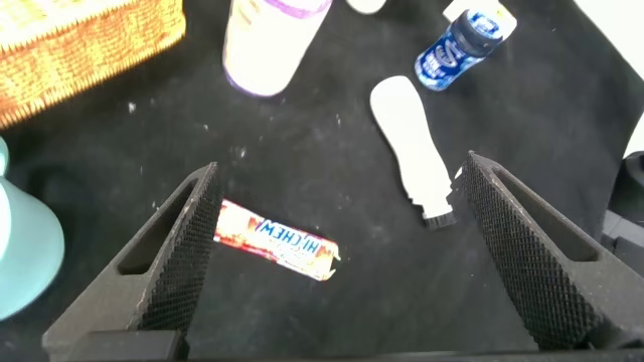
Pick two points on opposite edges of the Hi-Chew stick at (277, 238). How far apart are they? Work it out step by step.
Real size ~ 2.7 cm
Endpoints: (270, 259), (283, 225)
Size in the image = sqrt((283 - 270)**2 + (259 - 225)**2) = 36 px
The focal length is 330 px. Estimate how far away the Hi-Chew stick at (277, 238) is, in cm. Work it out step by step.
Distance from the camera = focal length * real size / size in the image = 330 * 2.7 / 36 = 24.8 cm
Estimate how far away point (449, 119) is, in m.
0.370
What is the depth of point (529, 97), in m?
0.441
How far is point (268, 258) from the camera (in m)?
0.251
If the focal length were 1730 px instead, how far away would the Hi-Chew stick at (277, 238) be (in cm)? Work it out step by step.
Distance from the camera = focal length * real size / size in the image = 1730 * 2.7 / 36 = 129.8 cm
